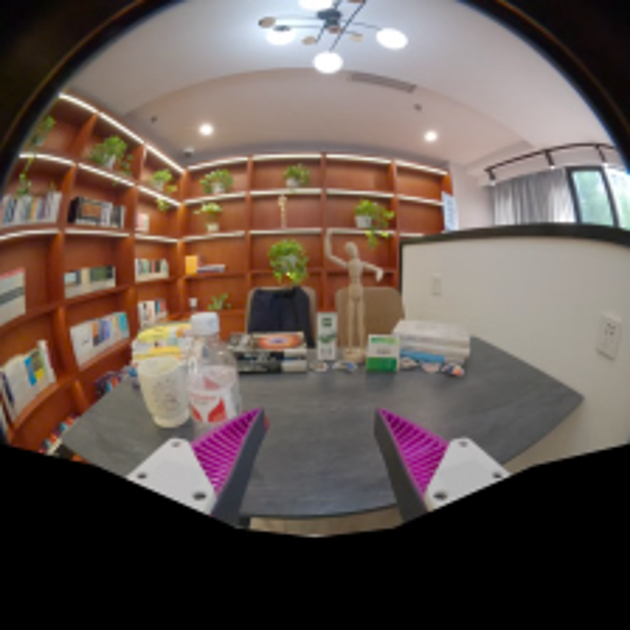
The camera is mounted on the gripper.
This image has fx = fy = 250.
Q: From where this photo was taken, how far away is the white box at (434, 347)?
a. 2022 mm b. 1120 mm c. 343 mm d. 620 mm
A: d
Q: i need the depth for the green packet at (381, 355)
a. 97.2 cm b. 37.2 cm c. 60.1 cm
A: c
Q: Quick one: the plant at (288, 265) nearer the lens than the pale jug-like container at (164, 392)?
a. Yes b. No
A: b
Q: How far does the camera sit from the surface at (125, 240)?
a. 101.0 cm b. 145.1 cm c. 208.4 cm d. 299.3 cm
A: b
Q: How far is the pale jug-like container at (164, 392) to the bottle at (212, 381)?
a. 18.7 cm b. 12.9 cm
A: a
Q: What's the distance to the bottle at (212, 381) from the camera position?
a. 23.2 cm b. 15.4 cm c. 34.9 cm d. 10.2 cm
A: a
